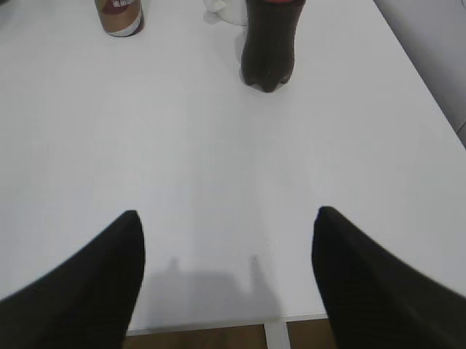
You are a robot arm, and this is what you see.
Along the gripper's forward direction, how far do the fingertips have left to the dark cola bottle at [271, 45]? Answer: about 10.7 inches
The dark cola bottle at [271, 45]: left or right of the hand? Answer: right
